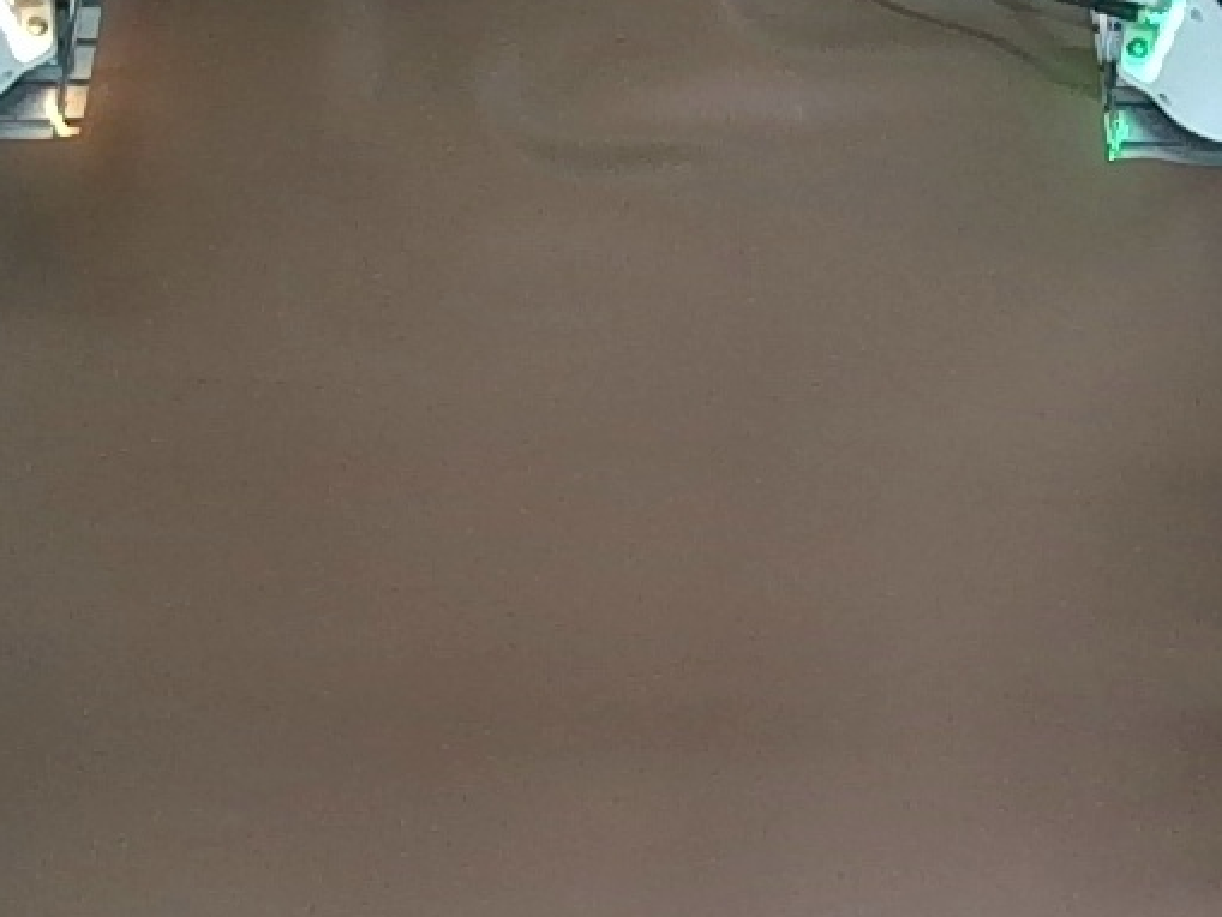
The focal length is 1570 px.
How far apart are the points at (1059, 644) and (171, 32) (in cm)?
86.3
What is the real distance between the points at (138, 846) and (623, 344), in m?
0.513
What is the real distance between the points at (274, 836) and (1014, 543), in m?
0.567
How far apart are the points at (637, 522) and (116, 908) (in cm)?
45.4
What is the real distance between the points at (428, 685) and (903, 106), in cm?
60.7
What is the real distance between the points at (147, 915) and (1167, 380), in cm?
83.6
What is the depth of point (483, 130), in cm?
122.9
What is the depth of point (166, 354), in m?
1.188
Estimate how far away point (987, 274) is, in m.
1.207
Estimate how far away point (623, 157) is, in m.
1.229
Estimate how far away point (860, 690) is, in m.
1.101
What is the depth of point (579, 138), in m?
1.239
